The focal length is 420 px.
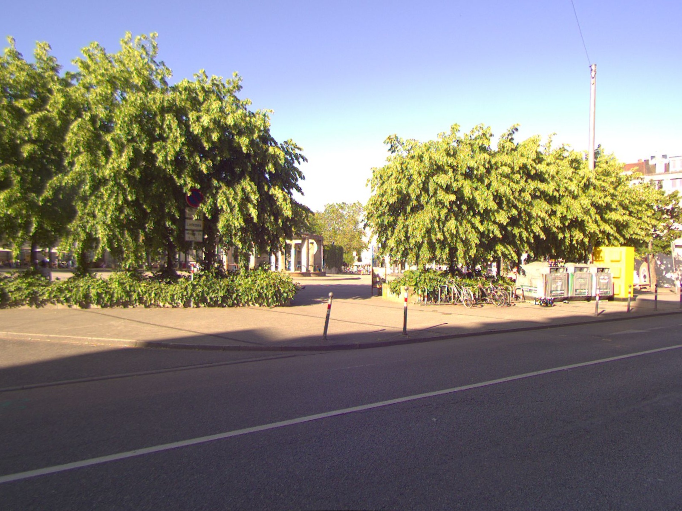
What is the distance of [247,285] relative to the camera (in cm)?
1391

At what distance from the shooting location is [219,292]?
1362 cm

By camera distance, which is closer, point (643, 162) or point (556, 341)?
point (556, 341)

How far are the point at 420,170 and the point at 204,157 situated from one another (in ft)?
25.2

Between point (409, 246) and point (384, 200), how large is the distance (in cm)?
202

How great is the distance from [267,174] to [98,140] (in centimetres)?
510

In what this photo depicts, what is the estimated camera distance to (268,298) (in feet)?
46.2

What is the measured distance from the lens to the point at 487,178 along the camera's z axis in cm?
1638

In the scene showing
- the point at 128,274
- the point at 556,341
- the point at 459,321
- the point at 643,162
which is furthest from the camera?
the point at 643,162

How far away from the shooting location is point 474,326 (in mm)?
10398

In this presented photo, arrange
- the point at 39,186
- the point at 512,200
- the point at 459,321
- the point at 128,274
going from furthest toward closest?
1. the point at 512,200
2. the point at 128,274
3. the point at 39,186
4. the point at 459,321

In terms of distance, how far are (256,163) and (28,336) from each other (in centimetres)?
814

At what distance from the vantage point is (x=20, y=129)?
1169 centimetres

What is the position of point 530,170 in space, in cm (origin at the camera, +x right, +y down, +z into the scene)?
(790, -341, 1739)

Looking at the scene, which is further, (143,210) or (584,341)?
(143,210)

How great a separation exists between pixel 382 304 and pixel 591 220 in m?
10.7

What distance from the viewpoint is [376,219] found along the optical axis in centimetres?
1681

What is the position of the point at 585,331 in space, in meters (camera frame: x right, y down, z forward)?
(5.94, 1.79, 10.10)

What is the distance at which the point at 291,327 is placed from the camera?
32.3 feet

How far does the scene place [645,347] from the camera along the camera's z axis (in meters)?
7.60

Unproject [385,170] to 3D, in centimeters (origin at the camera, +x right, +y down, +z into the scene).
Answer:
(183, -337, 1721)

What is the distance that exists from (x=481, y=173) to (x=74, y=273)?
1479cm
